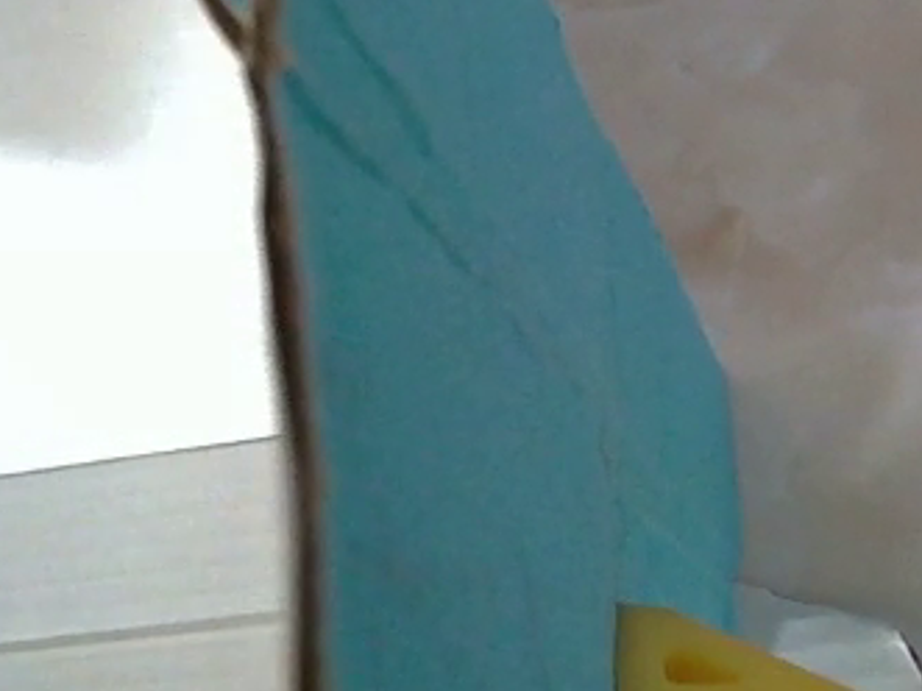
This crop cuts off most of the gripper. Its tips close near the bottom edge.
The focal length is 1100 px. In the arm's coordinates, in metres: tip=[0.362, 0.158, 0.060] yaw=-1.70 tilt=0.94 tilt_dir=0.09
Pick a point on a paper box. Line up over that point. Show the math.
Paper box: at (497, 377)
Where the gripper would land: (595, 676)
Gap right in the picture ≈ 0.004 m
Gap up in the picture ≈ 0.014 m
Picture right, in the arm's axes = (cos(yaw), sin(yaw)) = (cos(-1.70), sin(-1.70)) = (-0.129, -0.992)
Picture up, in the arm's axes = (-sin(yaw), cos(yaw)) = (0.992, -0.129)
Move = gap right * picture right + gap up * picture up = 0.004 * (-0.129, -0.992) + 0.014 * (0.992, -0.129) = (0.013, -0.006) m
Goal = tip + move = (0.362, 0.158) + (0.013, -0.006) = (0.375, 0.152) m
Length of the move = sqrt(0.013^2 + (-0.006)^2) = 0.014 m
Lined up before moving (within 0.02 m)? 0.014 < 0.02, so yes
